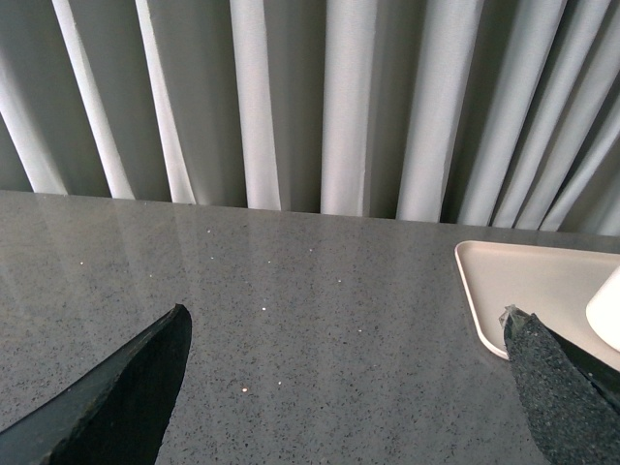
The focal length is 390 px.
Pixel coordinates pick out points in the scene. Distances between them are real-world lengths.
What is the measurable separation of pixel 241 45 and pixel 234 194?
0.269 metres

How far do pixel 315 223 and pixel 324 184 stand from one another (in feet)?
0.226

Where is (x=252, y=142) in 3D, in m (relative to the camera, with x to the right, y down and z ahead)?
(-0.090, -0.152, 0.613)

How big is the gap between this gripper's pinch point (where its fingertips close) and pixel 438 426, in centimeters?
29.1

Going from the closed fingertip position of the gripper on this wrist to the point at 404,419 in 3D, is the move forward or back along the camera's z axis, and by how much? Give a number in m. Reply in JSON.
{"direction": "forward", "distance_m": 0.237}

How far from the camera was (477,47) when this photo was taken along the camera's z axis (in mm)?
517

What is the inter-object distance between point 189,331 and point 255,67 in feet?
1.675

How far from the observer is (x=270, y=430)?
1.080 feet

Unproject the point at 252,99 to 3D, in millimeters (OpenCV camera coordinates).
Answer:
(-83, -205, 567)

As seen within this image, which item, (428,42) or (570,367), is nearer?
(570,367)

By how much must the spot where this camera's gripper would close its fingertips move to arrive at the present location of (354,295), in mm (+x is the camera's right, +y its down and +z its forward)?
(47, 50, 381)

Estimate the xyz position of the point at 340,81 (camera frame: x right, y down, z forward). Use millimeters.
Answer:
(44, -220, 541)

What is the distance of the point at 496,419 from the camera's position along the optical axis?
0.340 metres

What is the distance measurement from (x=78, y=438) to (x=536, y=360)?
0.296ft

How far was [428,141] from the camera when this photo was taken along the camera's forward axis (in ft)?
1.902

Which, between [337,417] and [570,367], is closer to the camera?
[570,367]

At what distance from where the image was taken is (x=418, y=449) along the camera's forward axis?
31.7cm

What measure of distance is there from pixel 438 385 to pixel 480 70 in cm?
43.0

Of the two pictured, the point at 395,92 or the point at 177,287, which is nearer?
the point at 177,287

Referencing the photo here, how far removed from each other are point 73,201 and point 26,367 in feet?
1.305

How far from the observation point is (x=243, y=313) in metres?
0.454

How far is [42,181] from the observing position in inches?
28.20

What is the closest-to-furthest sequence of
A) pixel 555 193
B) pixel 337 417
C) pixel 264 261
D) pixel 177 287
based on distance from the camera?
pixel 337 417 < pixel 177 287 < pixel 264 261 < pixel 555 193

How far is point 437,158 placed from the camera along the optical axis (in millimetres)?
592

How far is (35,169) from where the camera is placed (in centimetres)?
70.1

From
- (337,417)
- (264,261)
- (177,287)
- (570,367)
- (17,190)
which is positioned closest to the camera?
(570,367)

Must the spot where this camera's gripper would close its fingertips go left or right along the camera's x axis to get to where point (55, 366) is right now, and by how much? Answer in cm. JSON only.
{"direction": "left", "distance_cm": 26.3}
